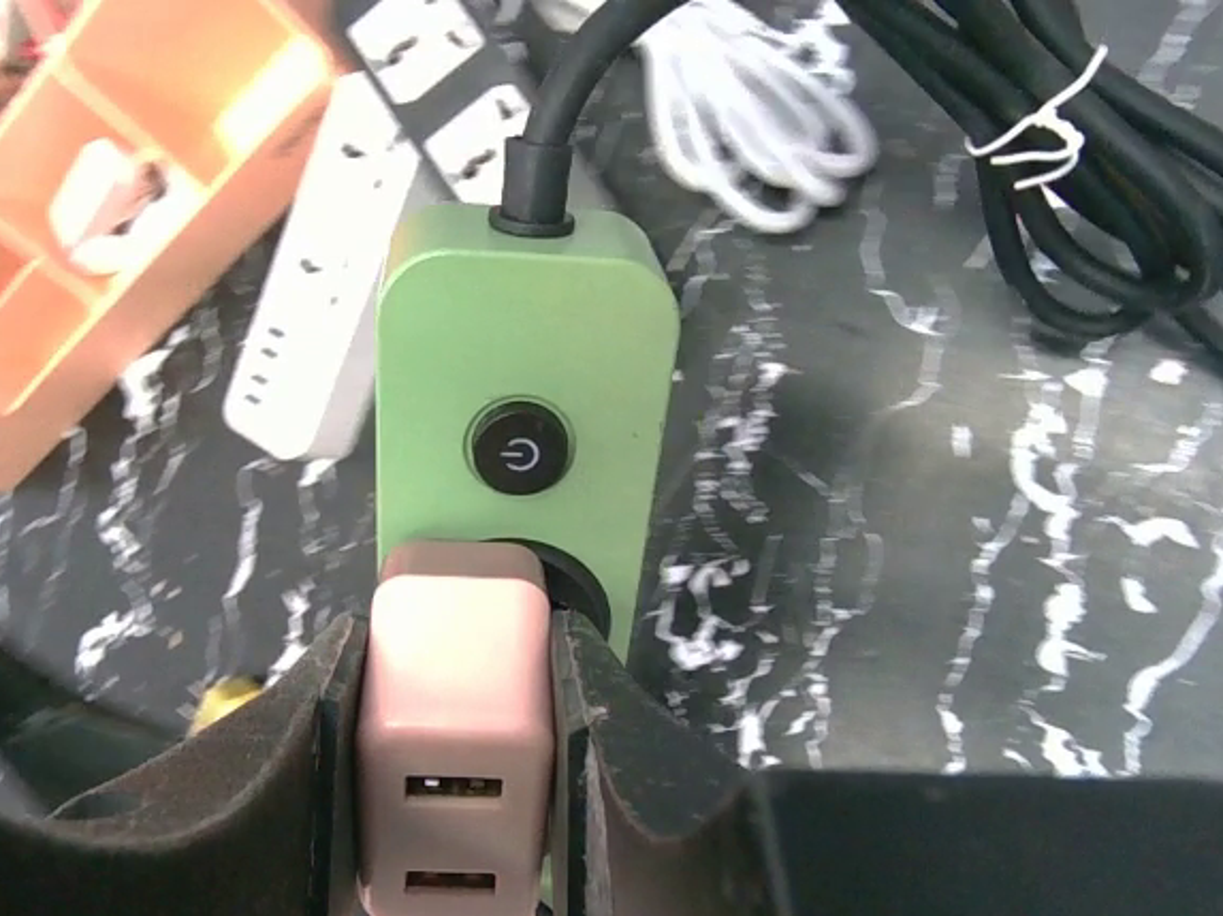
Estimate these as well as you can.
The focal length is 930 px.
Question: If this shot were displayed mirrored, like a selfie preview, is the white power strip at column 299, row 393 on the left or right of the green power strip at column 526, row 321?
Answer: Right.

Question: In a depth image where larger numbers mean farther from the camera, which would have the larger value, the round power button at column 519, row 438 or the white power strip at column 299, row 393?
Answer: The white power strip.

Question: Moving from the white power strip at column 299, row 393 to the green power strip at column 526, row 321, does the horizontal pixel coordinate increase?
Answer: Yes.

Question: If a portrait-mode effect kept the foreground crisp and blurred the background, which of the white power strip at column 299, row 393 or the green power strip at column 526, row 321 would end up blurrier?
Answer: The white power strip.

